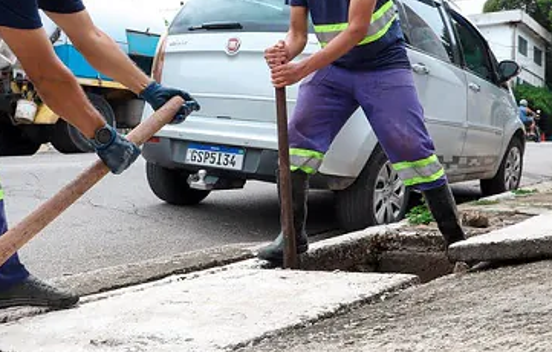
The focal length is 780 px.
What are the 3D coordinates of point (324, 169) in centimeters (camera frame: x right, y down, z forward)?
(30, -4, 489)

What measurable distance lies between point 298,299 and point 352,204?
8.15ft

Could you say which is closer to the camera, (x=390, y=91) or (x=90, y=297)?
(x=90, y=297)

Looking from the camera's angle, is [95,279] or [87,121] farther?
[95,279]

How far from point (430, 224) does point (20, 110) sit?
8.09m

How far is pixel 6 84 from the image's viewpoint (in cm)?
1124

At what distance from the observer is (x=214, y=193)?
7202mm

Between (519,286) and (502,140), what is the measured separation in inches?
208

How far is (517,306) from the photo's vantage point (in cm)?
188

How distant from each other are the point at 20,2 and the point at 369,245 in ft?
7.95

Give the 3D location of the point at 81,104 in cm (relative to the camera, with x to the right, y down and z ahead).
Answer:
(-64, -24, 255)

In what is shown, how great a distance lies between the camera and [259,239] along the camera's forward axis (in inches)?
202

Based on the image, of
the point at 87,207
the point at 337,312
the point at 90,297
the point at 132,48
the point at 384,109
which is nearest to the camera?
the point at 337,312

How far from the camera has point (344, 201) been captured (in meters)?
5.18

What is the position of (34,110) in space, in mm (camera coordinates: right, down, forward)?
(-3524, -948, 11218)

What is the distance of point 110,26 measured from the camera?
13.2 metres

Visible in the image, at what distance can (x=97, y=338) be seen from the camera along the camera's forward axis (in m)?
2.31

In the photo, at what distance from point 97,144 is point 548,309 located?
1499 millimetres

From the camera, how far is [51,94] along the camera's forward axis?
2.51 m

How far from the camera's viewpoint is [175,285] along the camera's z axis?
10.1 feet

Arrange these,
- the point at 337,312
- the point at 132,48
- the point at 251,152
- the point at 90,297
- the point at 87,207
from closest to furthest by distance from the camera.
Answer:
1. the point at 337,312
2. the point at 90,297
3. the point at 251,152
4. the point at 87,207
5. the point at 132,48

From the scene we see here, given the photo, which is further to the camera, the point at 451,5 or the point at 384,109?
the point at 451,5

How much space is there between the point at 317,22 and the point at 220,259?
1273mm
